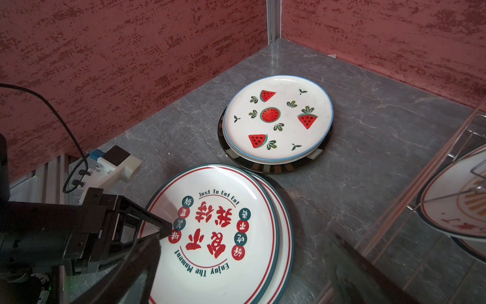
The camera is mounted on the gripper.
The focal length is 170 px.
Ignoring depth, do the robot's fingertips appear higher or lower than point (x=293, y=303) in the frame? Higher
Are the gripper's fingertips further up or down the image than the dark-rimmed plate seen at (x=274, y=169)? Down
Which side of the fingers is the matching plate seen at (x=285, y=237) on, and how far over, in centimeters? 5.8 centimeters to the right
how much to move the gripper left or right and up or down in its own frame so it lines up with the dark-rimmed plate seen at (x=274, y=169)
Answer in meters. 0.055 meters to the right / 0.068 meters down
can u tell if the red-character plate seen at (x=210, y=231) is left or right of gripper Left
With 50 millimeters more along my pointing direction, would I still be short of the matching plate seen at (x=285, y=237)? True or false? True
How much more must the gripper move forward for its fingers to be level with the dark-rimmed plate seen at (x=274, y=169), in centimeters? Roughly 18.0 centimeters
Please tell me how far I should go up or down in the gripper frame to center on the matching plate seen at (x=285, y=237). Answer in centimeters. 10.8 centimeters down
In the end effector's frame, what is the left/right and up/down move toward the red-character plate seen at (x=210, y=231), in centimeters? 4.5 centimeters to the left / 12.7 centimeters down
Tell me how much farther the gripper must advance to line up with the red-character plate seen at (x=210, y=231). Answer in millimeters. Roughly 113 millimeters
